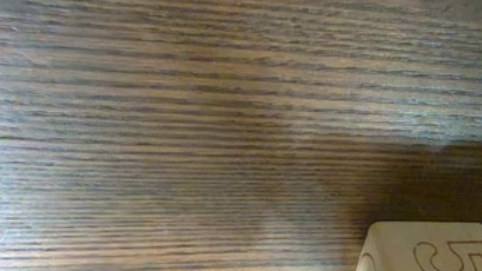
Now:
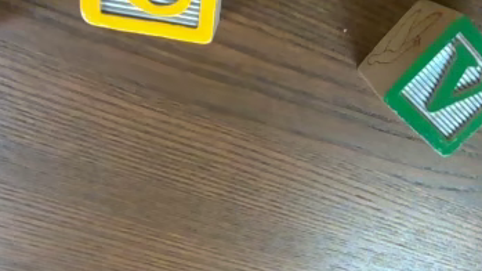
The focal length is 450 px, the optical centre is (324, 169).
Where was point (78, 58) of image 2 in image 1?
out of view
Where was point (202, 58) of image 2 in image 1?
out of view
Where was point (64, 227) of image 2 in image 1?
out of view
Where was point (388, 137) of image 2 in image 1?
out of view
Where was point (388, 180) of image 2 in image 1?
out of view
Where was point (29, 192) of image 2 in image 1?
out of view
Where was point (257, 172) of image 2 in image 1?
out of view
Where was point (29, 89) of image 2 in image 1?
out of view
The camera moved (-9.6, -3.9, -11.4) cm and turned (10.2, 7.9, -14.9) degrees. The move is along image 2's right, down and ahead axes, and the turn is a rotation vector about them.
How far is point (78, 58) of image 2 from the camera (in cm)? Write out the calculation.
Same point in image 1: out of view, so can't triangulate
Depth by eye: about 13.5 cm
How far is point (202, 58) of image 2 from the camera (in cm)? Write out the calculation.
Same point in image 1: out of view, so can't triangulate
Depth by eye: about 14.0 cm
